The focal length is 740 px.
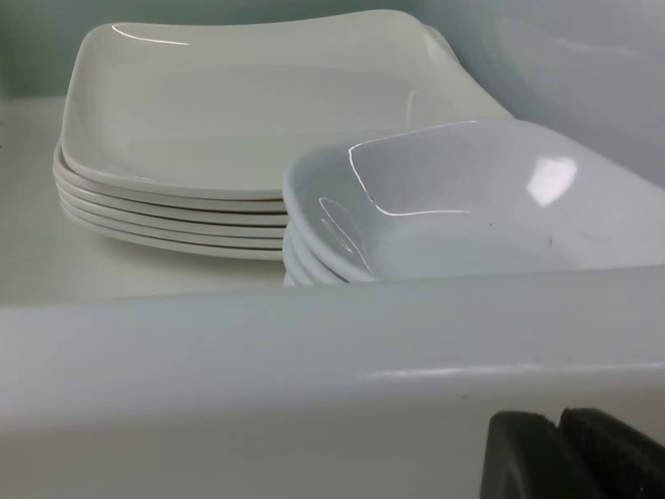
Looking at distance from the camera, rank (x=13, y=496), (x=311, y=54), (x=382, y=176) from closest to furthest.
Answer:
(x=13, y=496) < (x=382, y=176) < (x=311, y=54)

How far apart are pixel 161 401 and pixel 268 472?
24 millimetres

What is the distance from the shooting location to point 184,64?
1.665 ft

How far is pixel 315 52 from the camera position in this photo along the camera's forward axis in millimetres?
526

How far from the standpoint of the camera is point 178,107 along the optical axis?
18.46 inches

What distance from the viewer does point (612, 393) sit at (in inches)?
5.12

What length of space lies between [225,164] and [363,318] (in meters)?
0.298

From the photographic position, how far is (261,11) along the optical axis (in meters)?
0.566

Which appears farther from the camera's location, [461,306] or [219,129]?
[219,129]

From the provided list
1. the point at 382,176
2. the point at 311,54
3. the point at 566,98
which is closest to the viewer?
the point at 382,176

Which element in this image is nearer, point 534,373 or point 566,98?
point 534,373

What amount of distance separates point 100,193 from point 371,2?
0.999ft

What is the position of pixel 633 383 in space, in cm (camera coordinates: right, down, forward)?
(5.0, 2.3, 13.0)

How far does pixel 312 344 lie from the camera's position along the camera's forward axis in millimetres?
130

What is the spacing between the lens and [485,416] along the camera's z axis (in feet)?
0.423

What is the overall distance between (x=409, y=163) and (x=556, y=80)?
0.475 feet

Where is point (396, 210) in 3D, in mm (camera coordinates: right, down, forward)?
(24, -15, 294)

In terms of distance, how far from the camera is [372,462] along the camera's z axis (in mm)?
132

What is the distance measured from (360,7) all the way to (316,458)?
1.642 ft

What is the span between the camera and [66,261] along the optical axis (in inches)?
15.48

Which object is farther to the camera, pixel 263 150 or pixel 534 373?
pixel 263 150

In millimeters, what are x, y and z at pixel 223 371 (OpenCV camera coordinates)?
(-18, 21, 124)

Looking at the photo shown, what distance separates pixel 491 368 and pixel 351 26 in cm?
45.0
